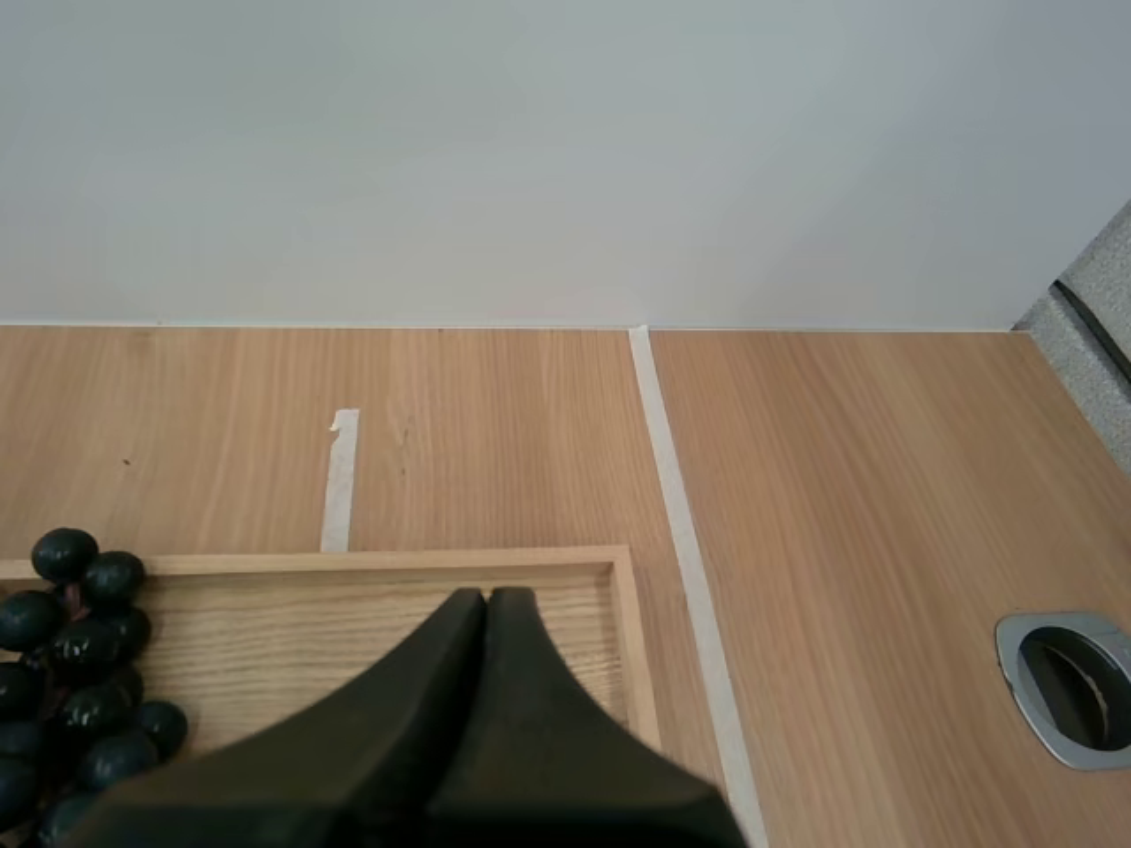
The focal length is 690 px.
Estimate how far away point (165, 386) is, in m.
0.350
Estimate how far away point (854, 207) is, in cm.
35.7
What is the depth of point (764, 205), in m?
0.349
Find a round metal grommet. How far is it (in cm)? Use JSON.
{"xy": [1068, 688], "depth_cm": 31.3}
